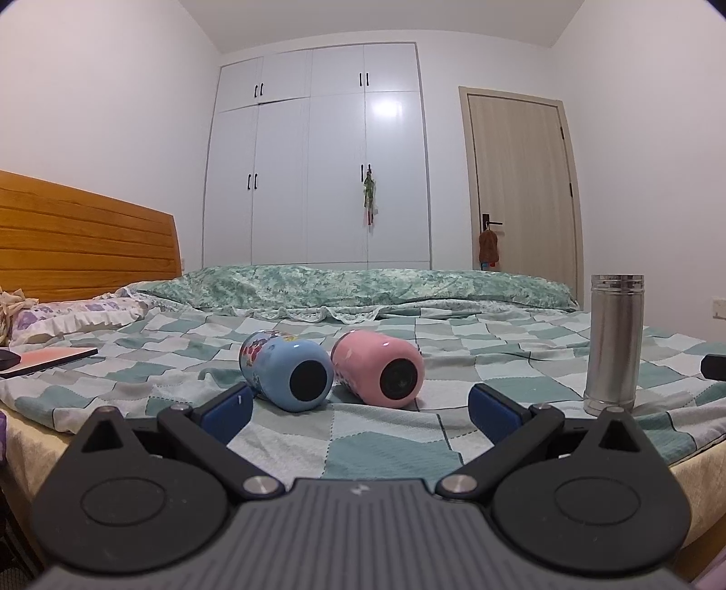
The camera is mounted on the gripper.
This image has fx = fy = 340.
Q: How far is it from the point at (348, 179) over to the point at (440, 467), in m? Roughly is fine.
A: 2.4 meters
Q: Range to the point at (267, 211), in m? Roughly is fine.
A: 2.4 meters
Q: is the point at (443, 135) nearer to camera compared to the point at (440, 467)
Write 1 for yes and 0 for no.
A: 0
